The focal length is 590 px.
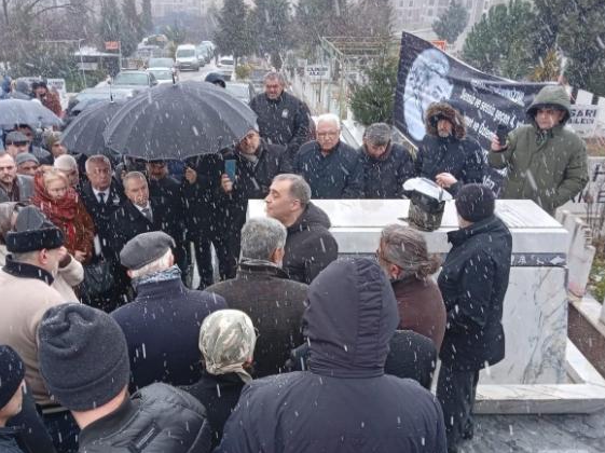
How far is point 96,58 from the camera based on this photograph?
30.5m

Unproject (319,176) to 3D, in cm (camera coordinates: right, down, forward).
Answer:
(16, -48, 573)

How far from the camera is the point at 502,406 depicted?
14.1 ft

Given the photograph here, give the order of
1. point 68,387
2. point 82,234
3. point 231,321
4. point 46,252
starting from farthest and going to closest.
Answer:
1. point 82,234
2. point 46,252
3. point 231,321
4. point 68,387

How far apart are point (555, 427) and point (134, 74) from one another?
2137 centimetres

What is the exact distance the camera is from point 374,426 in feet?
6.23

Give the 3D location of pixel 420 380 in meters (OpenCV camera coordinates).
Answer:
(0.56, 0.73, 2.82)

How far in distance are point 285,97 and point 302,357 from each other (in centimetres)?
500

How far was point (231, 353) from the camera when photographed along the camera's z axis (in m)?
2.29

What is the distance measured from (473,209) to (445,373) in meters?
1.10

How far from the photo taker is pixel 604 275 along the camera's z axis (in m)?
7.93

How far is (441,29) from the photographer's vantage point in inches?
2160

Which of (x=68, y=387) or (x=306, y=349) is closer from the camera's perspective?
(x=68, y=387)

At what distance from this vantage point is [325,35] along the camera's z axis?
3389 cm

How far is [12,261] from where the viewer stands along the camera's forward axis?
2.95m

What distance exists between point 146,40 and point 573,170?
5477 cm

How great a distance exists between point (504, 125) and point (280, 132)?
282 centimetres

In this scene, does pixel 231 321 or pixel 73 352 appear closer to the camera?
pixel 73 352

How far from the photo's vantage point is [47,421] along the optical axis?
295 centimetres

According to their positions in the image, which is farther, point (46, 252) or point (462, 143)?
point (462, 143)

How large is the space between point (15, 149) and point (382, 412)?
5986mm

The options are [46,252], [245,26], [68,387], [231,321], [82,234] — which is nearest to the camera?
[68,387]

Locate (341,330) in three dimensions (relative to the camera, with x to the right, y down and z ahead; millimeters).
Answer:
(122, 330, 1864)
